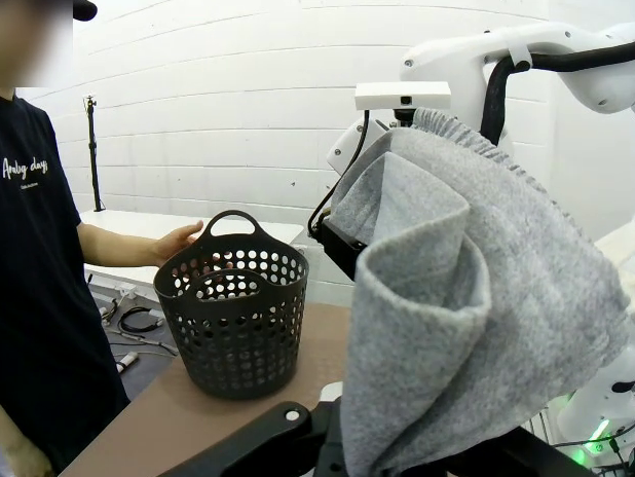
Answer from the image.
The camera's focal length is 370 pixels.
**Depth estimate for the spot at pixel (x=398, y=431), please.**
around 7.4 cm

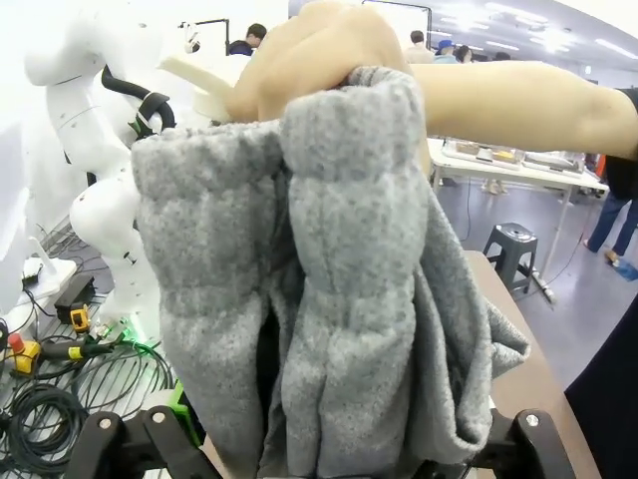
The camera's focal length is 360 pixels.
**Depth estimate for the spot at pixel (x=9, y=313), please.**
around 67.7 cm

